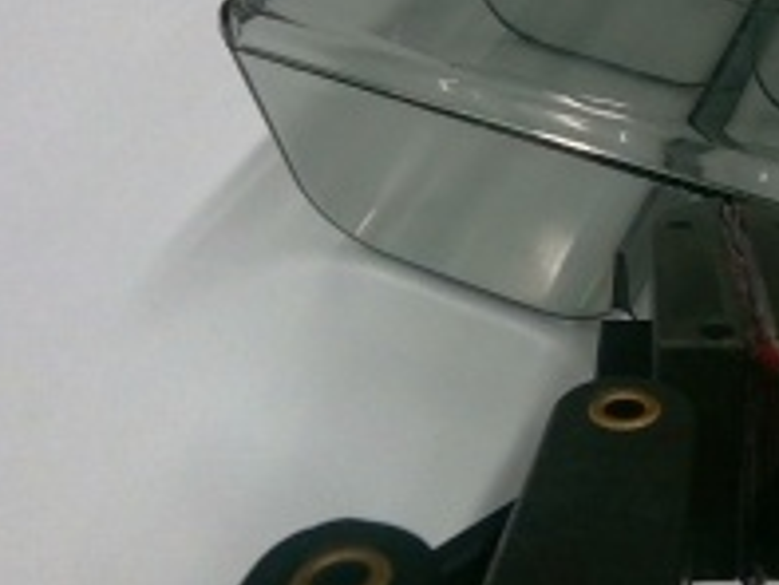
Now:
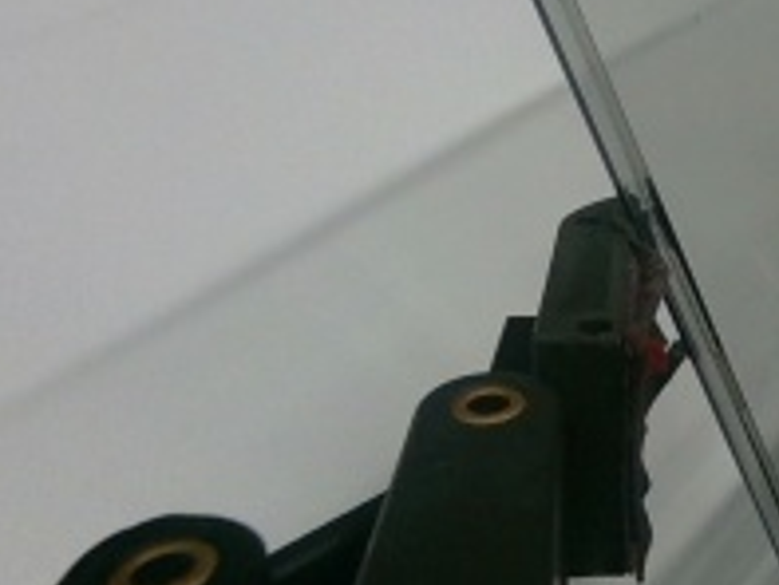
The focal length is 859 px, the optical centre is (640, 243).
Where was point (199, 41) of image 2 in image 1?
out of view
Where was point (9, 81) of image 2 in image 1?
out of view
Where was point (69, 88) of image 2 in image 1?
out of view
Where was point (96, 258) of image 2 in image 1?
out of view
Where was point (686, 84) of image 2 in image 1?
out of view
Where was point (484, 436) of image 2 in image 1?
on the gripper
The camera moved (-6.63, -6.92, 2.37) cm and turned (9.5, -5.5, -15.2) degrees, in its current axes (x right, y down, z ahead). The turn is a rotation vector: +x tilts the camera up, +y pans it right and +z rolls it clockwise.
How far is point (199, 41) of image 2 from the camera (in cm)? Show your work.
In image 1: out of view, so can't triangulate
Depth ~ 25.4 cm
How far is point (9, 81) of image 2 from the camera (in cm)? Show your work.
In image 1: out of view, so can't triangulate
Depth ~ 23.1 cm
